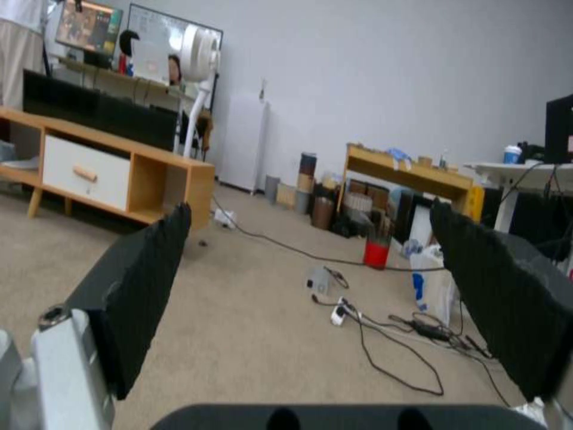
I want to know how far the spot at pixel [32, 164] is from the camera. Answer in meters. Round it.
1.55 m
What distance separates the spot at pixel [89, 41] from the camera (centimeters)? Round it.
264 cm
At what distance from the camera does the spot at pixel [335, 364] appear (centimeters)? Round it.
105 cm
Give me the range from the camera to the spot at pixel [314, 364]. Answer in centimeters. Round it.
101 cm
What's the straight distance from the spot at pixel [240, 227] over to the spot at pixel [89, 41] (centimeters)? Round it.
192 cm
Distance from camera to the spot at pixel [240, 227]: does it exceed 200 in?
no
